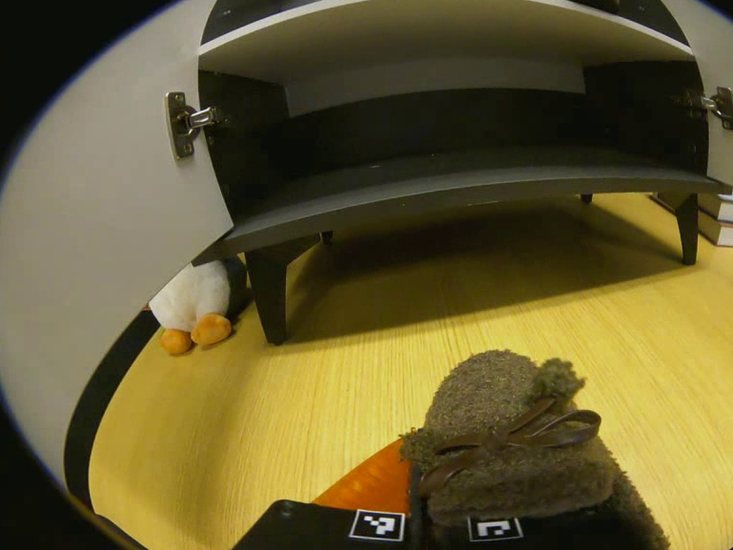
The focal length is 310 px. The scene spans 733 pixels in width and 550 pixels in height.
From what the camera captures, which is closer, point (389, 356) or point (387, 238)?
point (389, 356)

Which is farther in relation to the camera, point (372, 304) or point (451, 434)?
point (372, 304)

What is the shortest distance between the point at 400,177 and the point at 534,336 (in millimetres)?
197

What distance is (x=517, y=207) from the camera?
436 mm

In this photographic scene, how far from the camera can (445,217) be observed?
454 mm

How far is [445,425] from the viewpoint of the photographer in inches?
4.26

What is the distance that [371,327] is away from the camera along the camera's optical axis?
0.263m

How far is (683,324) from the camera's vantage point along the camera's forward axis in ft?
0.472

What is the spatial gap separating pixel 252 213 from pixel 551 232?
350mm

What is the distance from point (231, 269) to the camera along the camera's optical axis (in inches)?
14.39

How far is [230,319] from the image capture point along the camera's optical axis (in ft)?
1.150

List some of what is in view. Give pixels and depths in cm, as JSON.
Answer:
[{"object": "wooden floor", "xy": [699, 355], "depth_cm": 11.4}, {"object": "stuffed toy", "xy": [195, 298], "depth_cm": 32.5}]

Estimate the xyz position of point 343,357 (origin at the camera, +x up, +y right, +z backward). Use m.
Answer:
(-0.074, -0.021, -0.237)

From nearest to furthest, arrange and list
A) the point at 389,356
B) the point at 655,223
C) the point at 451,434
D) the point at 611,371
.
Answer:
the point at 451,434 < the point at 611,371 < the point at 389,356 < the point at 655,223

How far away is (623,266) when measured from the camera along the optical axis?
235mm

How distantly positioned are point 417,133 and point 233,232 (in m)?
0.328

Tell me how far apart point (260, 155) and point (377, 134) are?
0.191 metres

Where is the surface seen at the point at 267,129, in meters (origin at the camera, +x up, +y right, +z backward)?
(0.213, -0.142, -0.344)
